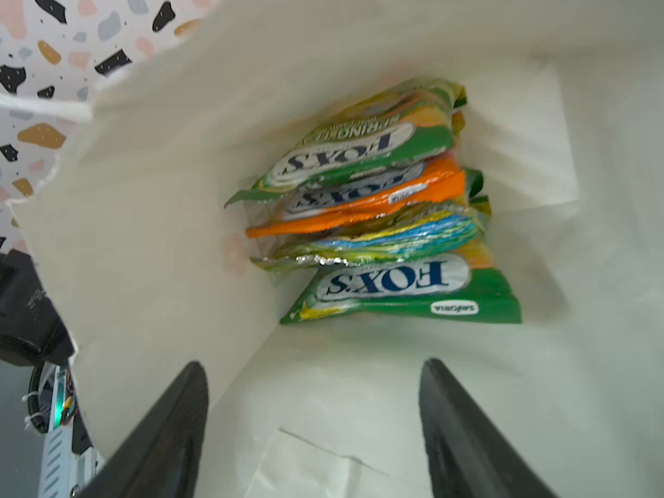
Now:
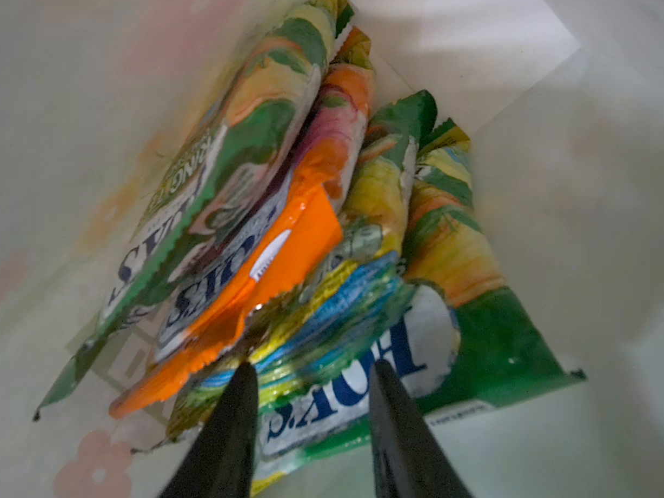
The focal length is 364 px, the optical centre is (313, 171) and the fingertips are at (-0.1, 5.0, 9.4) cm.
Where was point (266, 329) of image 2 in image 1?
[370, 229]
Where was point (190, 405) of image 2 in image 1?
[300, 252]
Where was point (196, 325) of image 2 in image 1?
[336, 210]
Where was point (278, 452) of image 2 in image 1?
[334, 299]
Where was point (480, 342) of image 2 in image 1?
[482, 284]
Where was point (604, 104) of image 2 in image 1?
[580, 233]
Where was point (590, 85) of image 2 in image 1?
[577, 221]
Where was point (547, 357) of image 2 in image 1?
[514, 298]
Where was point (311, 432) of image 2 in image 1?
[363, 295]
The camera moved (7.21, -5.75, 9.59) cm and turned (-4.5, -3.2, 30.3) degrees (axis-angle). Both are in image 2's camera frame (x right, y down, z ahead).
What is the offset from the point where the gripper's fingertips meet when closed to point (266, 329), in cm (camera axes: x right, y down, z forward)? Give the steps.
Same point in image 1: (370, 229)
Lens distortion: small
With the camera's turn undone = (370, 229) rotated by (4.5, 3.2, -30.3) degrees = (404, 160)
Disparity in y = 160 - 329 = -169 px
Pixels from centre = 160 - 171 = -11 px
Depth = (focal length · move down - pixels from centre · move ahead) / disparity = (364 · (-5.75) - (-11) · 9.59) / (-169) = (-2093 - (-105.49)) / (-169) = -1987.51 / (-169) = 11.8 cm
Right of the camera ≈ -1.5 cm
Down from the camera ≈ 4.7 cm
From the fingertips = (right, down, depth) - fingertips = (-1.5, 4.7, 11.8) - (-0.1, 5.0, 9.4) = (-1.4, -0.3, 2.4) cm
Between the fingers? no
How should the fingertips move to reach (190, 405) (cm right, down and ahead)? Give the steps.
Same point in image 1: (300, 252)
Lens distortion: small
With the camera's turn undone = (300, 252) rotated by (4.5, 3.2, -30.3) degrees = (354, 214)
Disparity in y = 214 - 405 = -191 px
Pixels from centre = 214 - 171 = 43 px
Depth = (focal length · move down - pixels from centre · move ahead) / disparity = (364 · (-5.75) - 43 · 9.59) / (-191) = (-2093 - 412.37) / (-191) = -2505.37 / (-191) = 13.1 cm
Right of the camera ≈ -4.4 cm
Down from the camera ≈ 7.9 cm
From the fingertips = (right, down, depth) - fingertips = (-4.4, 7.9, 13.1) - (-0.1, 5.0, 9.4) = (-4.3, 2.9, 3.7) cm
Between the fingers? no
